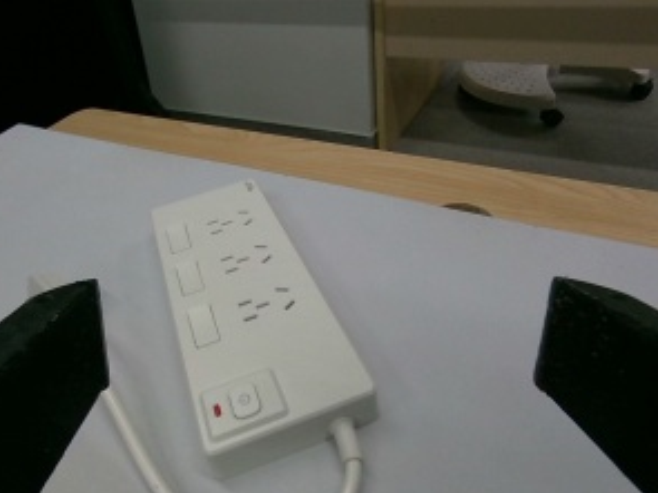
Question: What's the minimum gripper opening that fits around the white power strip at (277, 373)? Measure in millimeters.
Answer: 83 millimeters

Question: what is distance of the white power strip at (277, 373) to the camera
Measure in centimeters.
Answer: 24.3 centimeters

